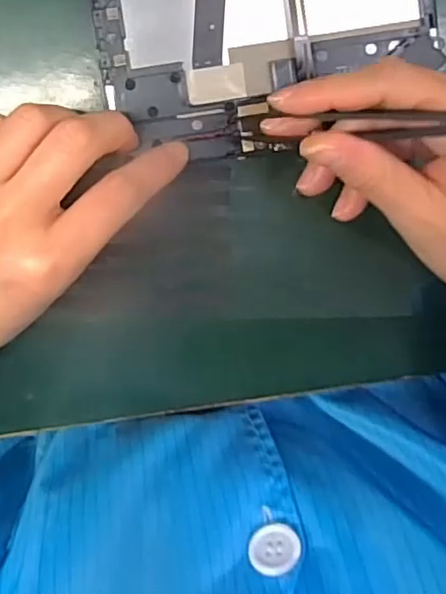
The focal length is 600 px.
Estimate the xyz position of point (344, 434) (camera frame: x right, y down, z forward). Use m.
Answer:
(0.057, 0.061, 0.326)

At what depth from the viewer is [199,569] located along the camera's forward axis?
0.825ft

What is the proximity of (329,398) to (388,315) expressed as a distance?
0.188 feet

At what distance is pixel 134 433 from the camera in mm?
311

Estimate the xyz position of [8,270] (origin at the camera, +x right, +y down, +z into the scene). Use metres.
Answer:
(-0.079, -0.011, 0.218)

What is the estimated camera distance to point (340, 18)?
0.835ft

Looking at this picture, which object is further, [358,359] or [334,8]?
[358,359]

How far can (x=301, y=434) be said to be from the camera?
0.327 metres

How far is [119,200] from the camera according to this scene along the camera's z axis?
0.230 m

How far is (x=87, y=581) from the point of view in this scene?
0.811 feet

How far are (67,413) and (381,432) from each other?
6.08 inches

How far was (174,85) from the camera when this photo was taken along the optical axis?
0.255 metres

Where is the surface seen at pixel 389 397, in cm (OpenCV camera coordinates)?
(8.8, 4.8, 36.1)

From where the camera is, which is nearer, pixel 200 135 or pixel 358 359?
pixel 200 135

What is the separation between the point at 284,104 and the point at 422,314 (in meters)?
0.145

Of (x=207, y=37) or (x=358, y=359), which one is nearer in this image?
(x=207, y=37)

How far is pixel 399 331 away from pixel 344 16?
15.8 centimetres

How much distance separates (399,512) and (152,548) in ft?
0.330

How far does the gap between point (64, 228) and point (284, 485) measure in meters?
0.148

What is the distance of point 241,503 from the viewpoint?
27.7 cm

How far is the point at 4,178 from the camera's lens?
0.214 meters
